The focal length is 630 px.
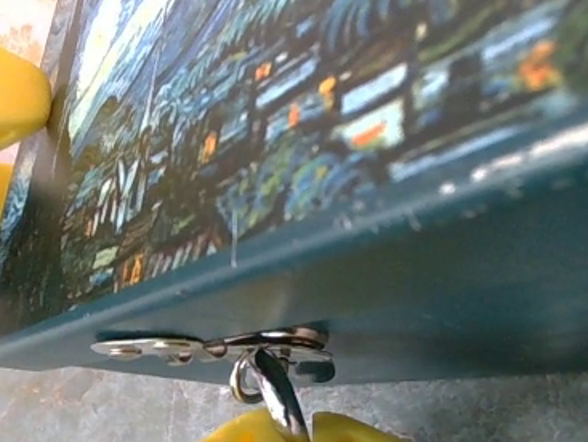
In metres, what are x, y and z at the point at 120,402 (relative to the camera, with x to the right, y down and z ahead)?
(-0.072, 0.075, 0.262)

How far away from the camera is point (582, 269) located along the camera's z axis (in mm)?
47

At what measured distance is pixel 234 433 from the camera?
8.4 centimetres

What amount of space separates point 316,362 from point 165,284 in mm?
42

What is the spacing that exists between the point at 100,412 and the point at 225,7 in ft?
0.807

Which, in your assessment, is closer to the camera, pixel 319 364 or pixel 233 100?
pixel 233 100

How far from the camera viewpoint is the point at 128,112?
0.302 ft

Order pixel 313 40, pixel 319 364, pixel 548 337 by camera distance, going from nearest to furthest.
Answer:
1. pixel 313 40
2. pixel 548 337
3. pixel 319 364

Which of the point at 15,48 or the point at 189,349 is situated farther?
the point at 15,48

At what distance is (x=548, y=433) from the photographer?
0.104 metres

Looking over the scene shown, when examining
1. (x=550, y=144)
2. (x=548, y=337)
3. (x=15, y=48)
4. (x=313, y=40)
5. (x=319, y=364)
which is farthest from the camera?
(x=15, y=48)

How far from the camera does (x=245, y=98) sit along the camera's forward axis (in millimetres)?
60

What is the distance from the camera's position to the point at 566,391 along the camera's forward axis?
10.4cm

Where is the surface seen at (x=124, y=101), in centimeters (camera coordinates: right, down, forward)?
(-2.6, -1.8, 9.6)

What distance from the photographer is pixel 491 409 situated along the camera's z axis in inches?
4.52

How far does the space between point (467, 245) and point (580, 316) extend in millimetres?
26

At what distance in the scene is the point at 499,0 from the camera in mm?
36

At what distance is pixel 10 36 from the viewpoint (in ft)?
2.218

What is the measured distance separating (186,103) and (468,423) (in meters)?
0.083

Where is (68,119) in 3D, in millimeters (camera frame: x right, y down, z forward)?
(-46, -21, 128)

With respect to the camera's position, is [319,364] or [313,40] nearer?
[313,40]

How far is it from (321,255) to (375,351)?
49 mm
